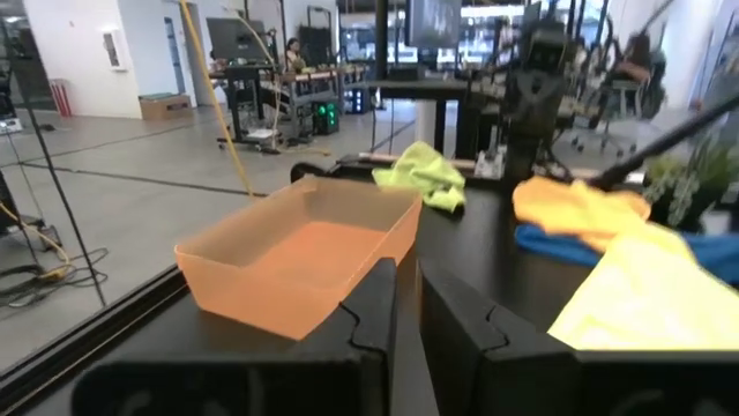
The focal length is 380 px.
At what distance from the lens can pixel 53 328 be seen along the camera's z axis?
5.275 ft

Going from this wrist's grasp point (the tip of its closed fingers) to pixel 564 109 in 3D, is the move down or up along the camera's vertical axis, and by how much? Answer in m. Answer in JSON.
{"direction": "up", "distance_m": 0.162}

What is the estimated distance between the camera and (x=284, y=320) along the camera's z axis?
0.332m

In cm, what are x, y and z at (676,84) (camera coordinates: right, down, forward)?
(334.2, -139.4, 406.5)

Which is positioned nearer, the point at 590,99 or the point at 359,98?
the point at 590,99

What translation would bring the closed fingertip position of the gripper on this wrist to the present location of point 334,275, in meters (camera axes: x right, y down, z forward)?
(-0.054, 0.054, 0.322)

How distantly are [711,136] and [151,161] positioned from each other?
14.988 feet

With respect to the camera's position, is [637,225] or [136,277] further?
[136,277]

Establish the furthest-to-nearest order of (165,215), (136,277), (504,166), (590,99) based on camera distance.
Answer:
(165,215) → (136,277) → (504,166) → (590,99)

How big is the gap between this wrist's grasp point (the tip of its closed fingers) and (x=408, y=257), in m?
0.368

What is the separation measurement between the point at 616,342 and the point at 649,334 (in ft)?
0.152

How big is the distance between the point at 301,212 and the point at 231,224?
0.451ft

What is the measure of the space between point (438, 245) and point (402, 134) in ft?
14.031

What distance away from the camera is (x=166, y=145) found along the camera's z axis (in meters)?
4.775

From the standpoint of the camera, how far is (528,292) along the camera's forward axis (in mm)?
400

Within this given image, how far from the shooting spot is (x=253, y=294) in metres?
0.332

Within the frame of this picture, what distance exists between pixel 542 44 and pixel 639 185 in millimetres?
326

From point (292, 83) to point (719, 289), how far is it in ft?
16.439

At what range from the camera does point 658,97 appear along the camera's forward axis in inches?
161.84

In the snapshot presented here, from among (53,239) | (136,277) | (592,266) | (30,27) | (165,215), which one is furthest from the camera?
(30,27)

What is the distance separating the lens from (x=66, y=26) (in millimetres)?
5269

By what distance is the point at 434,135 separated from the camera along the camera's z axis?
7.042 ft

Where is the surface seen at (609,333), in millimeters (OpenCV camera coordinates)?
(205, 105, 320)

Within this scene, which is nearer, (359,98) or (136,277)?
(136,277)

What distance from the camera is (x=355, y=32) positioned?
5009 mm

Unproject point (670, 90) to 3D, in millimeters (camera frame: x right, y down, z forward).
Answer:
(3306, -1342, 4099)

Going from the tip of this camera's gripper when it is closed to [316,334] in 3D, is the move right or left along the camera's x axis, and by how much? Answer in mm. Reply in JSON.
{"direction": "left", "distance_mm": 20}
